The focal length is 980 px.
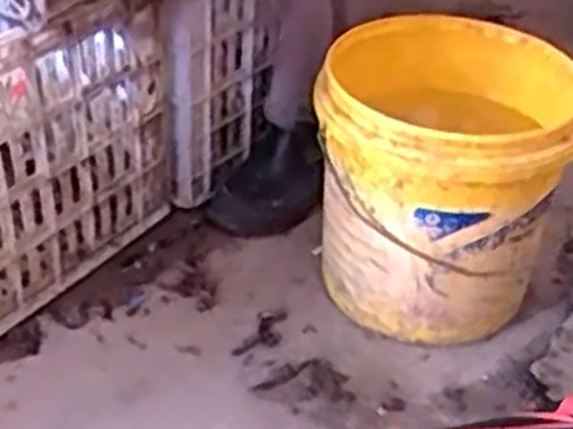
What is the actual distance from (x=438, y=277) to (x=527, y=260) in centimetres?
11.2

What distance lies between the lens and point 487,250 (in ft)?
3.15

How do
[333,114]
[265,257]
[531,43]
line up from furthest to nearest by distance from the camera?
1. [265,257]
2. [531,43]
3. [333,114]

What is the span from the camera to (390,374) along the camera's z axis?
3.309 ft

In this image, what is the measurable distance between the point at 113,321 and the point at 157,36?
31.5 centimetres

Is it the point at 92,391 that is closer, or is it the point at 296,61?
the point at 92,391

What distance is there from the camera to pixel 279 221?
1.20 m

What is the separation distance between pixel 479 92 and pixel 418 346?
1.000 ft

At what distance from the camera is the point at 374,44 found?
3.664 feet

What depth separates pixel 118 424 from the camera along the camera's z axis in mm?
931

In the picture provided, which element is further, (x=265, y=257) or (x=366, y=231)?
(x=265, y=257)

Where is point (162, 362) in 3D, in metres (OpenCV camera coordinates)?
(-0.126, 0.151, 1.001)

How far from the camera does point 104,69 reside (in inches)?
41.48

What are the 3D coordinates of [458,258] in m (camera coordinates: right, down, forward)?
(0.169, 0.044, 0.955)

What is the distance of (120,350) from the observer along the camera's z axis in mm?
1017

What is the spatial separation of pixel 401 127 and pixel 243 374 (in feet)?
0.98

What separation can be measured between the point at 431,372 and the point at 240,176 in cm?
38.7

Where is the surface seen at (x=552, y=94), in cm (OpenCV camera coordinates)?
(28.7, -13.0, 104.9)

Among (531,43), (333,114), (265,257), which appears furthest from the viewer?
(265,257)

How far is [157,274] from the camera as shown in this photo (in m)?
1.13

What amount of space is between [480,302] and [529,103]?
24.9cm

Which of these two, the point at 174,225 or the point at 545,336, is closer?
the point at 545,336

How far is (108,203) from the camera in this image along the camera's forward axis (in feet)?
3.68
